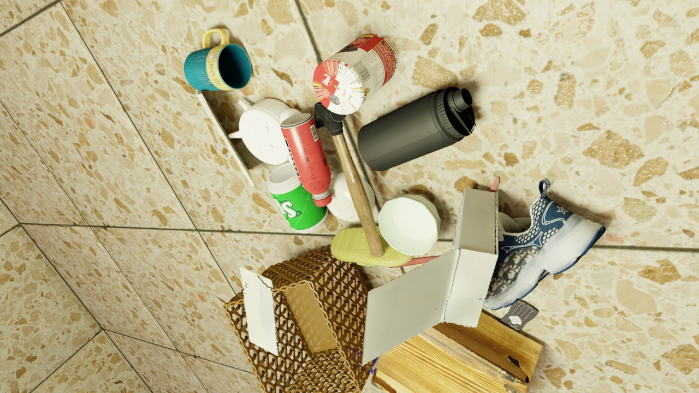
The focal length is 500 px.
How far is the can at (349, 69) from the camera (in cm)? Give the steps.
Edges: (319, 100), (393, 49)
True size ≈ 13.9 cm
Apparent size = sqrt((393 - 319)^2 + (100 - 49)^2) = 90 px
Distance = focal length * true size / apparent size = 500 * 13.9 / 90 = 77.2 cm
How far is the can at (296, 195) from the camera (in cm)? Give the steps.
Edges: (272, 171), (317, 228)
True size ≈ 15.1 cm
Apparent size = sqrt((317 - 272)^2 + (228 - 171)^2) = 73 px
Distance = focal length * true size / apparent size = 500 * 15.1 / 73 = 103.4 cm
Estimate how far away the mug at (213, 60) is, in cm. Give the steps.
Edges: (183, 64), (251, 64)
True size ≈ 13.0 cm
Apparent size = 251 - 183 = 68 px
Distance = focal length * true size / apparent size = 500 * 13.0 / 68 = 95.6 cm
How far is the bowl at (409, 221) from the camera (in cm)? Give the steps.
Edges: (378, 221), (441, 221)
True size ≈ 11.6 cm
Apparent size = 441 - 378 = 63 px
Distance = focal length * true size / apparent size = 500 * 11.6 / 63 = 92.1 cm
